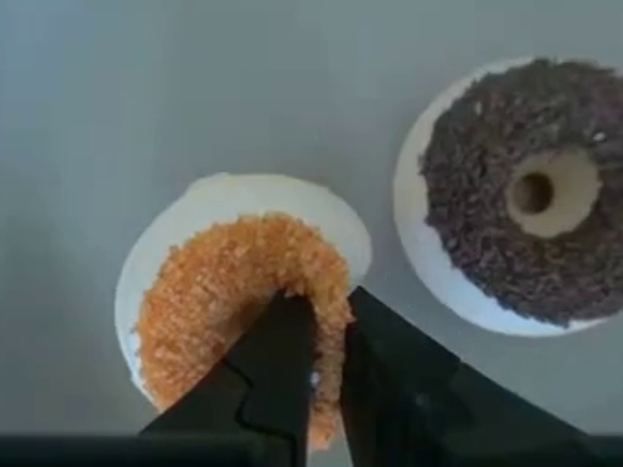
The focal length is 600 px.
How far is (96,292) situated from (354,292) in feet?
0.192

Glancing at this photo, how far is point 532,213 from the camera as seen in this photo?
0.348 feet

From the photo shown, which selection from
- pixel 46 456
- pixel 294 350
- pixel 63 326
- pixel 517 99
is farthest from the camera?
pixel 63 326

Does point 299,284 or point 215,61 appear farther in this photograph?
point 215,61

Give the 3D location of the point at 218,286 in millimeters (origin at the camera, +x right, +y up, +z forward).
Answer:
(-15, -8, 95)

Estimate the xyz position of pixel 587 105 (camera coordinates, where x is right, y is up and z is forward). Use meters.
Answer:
(0.047, 0.022, 0.104)

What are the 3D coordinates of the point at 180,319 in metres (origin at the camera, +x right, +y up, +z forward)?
(-0.021, -0.014, 0.095)

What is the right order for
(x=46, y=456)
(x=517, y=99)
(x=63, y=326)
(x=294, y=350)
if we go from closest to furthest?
(x=46, y=456) < (x=294, y=350) < (x=517, y=99) < (x=63, y=326)

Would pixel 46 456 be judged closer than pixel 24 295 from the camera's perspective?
Yes

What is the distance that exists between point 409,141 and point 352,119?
1.3 cm

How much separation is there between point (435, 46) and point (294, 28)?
2.9 centimetres

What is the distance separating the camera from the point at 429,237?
0.358 ft

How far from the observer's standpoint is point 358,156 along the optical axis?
12.3 cm

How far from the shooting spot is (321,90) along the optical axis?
0.401ft

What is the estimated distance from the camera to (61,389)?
12.2 cm

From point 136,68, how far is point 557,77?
8.1 centimetres

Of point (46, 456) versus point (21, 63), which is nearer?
point (46, 456)

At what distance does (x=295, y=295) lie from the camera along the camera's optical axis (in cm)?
9.9

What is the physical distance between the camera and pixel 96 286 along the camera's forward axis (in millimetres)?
125

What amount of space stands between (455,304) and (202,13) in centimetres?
7.7

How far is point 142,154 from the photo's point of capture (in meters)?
0.124

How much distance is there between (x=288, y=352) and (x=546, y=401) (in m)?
0.072

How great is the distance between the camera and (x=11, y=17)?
11.4cm
